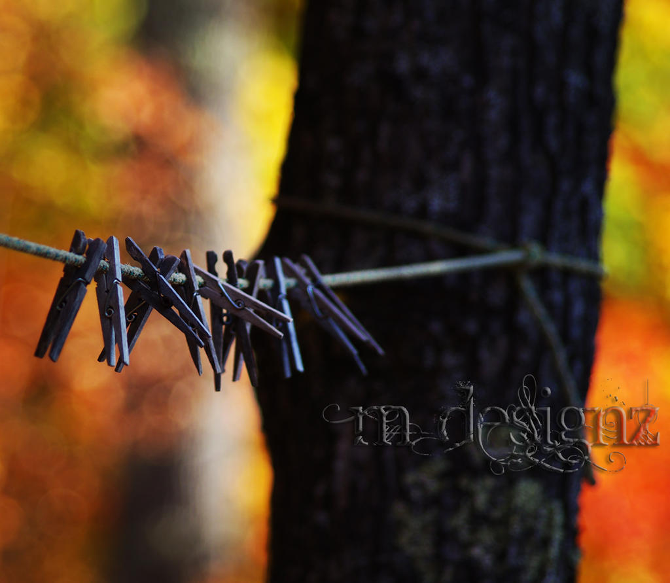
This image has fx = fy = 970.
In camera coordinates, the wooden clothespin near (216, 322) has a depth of 559 millimetres.
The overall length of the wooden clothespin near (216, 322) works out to 80 millimetres.
